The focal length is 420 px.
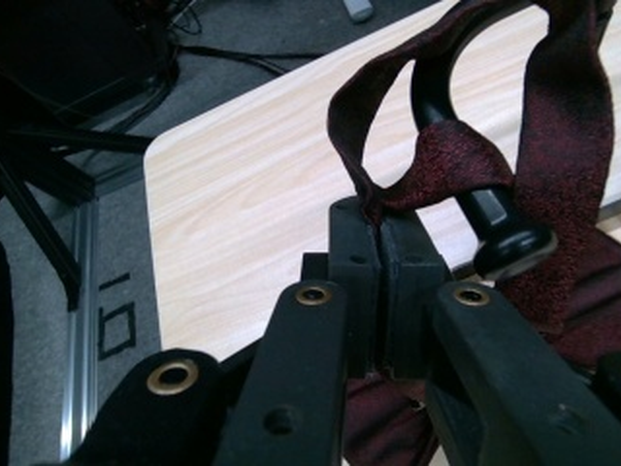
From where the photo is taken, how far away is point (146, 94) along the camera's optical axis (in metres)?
1.420

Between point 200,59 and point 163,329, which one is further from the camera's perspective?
point 200,59

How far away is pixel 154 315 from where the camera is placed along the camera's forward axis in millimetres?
1067

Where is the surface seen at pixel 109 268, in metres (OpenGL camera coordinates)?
(-0.542, -0.098, -1.180)

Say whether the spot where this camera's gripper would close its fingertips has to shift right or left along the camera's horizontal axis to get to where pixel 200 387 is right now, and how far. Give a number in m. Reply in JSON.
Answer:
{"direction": "left", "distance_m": 0.033}

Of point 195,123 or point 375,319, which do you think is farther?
point 195,123

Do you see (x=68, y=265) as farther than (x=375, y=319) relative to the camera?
Yes

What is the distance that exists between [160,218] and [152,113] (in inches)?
46.32

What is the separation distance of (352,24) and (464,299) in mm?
1357

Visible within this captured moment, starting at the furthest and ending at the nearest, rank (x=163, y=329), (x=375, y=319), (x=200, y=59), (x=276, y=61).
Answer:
(x=200, y=59) > (x=276, y=61) > (x=163, y=329) > (x=375, y=319)

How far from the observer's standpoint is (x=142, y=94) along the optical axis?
141.2cm

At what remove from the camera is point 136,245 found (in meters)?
1.182

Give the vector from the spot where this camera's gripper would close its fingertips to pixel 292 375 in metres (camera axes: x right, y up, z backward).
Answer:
(-0.020, -0.018, 0.052)

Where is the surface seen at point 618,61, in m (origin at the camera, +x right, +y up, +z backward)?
(0.207, 0.116, -0.267)

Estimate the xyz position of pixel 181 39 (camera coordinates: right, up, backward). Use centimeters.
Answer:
(-45.0, 67.7, -150.6)

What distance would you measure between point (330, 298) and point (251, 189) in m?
0.260

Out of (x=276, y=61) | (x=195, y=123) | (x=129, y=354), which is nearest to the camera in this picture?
(x=195, y=123)

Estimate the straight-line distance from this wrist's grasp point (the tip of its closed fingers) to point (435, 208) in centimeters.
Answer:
17.3

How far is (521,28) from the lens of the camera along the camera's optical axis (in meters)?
0.304

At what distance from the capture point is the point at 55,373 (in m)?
1.096

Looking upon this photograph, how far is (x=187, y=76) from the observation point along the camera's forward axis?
4.638 ft

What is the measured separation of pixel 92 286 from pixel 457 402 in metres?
1.265

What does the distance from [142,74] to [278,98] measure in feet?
3.862

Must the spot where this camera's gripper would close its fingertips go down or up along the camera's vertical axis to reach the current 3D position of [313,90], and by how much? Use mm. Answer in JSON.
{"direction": "up", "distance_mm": 120}

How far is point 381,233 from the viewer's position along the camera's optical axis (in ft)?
0.337

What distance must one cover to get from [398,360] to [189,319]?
23.9 centimetres

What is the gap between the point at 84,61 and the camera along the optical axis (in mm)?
1233
